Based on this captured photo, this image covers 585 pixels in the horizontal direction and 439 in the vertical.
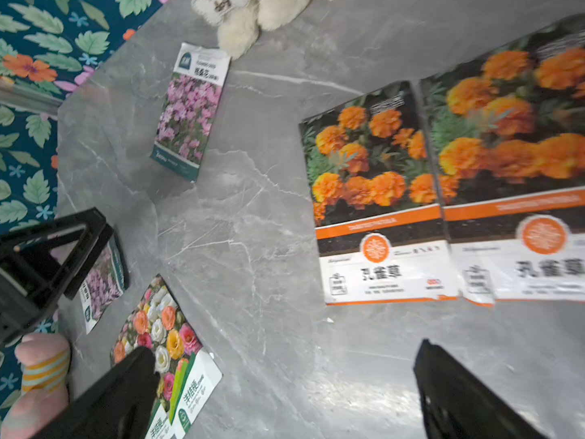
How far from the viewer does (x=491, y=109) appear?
209 mm

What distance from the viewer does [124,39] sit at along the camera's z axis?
1.624 feet

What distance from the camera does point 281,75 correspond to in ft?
1.002

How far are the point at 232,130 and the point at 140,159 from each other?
21.3 centimetres

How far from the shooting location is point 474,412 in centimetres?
7.3

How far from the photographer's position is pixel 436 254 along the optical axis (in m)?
0.225

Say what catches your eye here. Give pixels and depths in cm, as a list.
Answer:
- seed packets [376,187]: 25.1 cm

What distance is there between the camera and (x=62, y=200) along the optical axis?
2.032 feet

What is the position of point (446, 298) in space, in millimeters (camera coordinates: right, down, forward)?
(118, 56, 222)

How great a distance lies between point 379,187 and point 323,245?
0.074m

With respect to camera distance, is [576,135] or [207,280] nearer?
[576,135]

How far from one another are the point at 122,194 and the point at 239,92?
0.298m

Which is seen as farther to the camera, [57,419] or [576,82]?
[576,82]

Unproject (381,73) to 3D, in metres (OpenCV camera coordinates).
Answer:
(0.081, -0.126, 0.251)

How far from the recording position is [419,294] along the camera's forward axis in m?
0.231

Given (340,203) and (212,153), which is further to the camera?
(212,153)

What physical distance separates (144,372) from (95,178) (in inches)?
23.10

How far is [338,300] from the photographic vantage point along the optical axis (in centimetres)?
26.3
